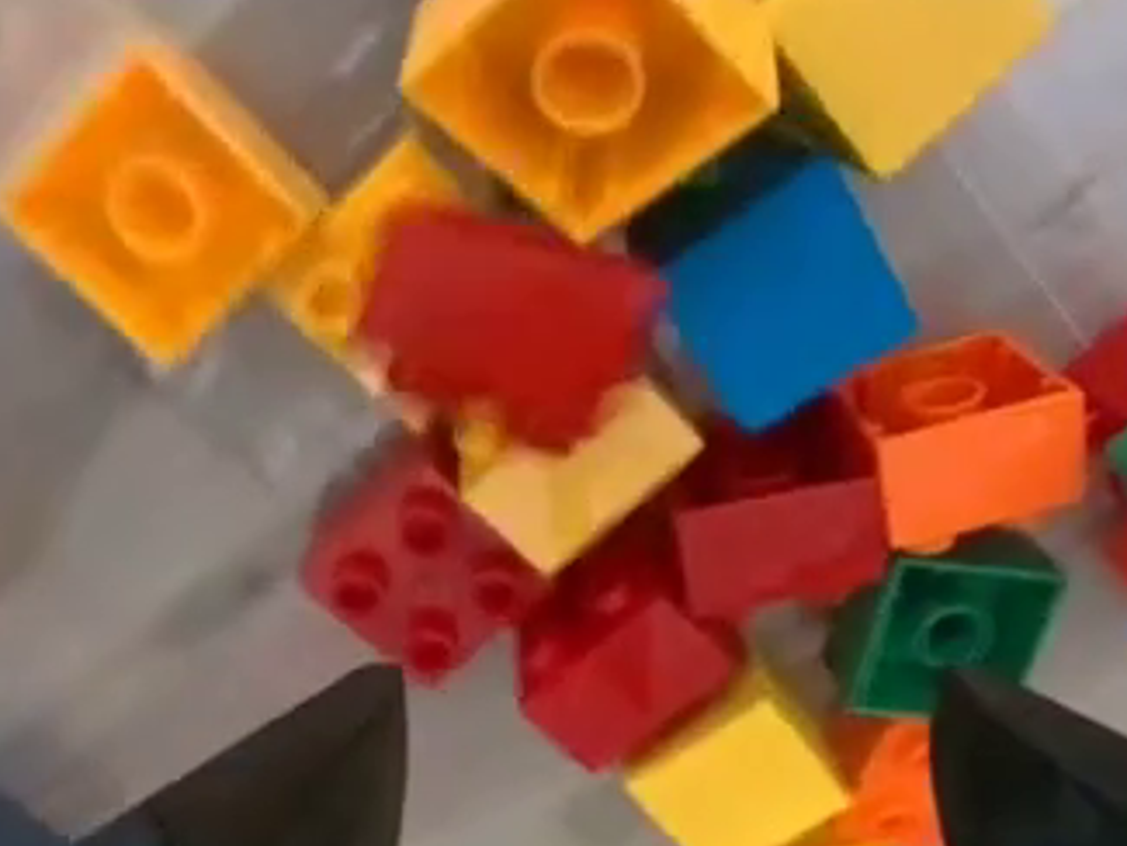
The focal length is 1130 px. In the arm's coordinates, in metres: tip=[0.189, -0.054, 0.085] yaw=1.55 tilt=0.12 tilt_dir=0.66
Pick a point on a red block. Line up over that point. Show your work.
Red block: pixel (504, 320)
Spot straight below the gripper: (613, 472)
Offset right in the picture ≈ -0.016 m
Offset up in the picture ≈ 0.025 m
Picture right, in the arm's axes = (cos(yaw), sin(yaw)) = (cos(1.55), sin(1.55)) = (0.021, 1.000)
Picture up, in the arm's axes = (-sin(yaw), cos(yaw)) = (-1.000, 0.021)
Move = offset right · picture right + offset up · picture up = -0.016 · (0.021, 1.000) + 0.025 · (-1.000, 0.021) = (-0.025, -0.015) m
Target = tip + move = (0.189, -0.054) + (-0.025, -0.015) = (0.164, -0.069) m
Length of the move = √((-0.025)² + (-0.015)²) = 0.029 m
Lined up before the move (within 0.02 m)? 0.029 ≥ 0.02, so no
